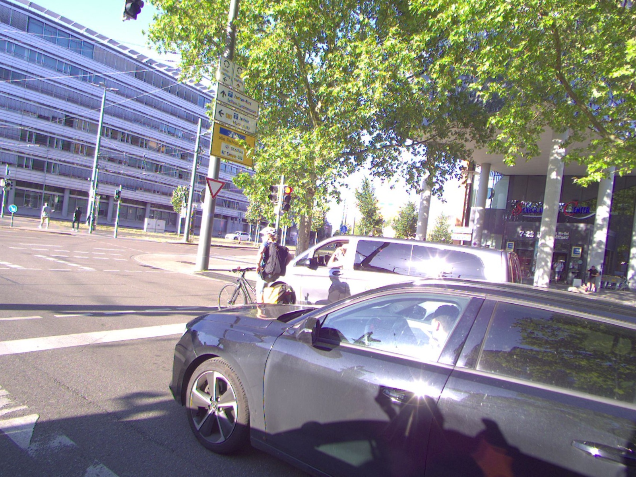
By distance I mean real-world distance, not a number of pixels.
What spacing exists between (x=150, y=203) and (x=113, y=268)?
5793 cm

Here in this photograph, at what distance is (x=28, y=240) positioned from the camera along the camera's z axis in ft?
60.9

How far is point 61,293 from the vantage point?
25.6 ft

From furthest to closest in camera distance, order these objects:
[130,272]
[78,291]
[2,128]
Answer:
[2,128] → [130,272] → [78,291]

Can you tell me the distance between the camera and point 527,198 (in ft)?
127

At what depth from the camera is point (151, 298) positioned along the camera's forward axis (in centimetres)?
853

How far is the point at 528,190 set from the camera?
3893 centimetres

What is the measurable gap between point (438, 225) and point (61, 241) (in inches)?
1717

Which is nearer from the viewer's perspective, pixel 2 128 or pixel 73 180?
pixel 2 128

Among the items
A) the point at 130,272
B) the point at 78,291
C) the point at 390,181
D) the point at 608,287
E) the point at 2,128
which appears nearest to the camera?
the point at 78,291

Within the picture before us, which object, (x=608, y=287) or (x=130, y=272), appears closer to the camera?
(x=130, y=272)

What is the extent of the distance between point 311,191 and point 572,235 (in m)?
24.1

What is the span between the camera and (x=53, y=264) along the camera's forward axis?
39.2 feet

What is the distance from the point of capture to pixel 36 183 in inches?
2081

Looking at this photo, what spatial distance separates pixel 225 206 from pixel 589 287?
64731 mm

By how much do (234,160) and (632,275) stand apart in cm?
3311

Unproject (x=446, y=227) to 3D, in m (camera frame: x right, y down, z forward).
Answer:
(17.65, -1.49, 53.36)

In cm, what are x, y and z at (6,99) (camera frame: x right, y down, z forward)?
(-3825, -1646, 4996)

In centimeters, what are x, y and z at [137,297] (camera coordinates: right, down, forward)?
(-384, 121, 845)

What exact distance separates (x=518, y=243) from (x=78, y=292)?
113 feet

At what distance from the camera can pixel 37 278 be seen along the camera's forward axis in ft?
29.8

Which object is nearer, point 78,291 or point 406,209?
point 78,291

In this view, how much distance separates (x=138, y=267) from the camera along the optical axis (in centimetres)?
1415
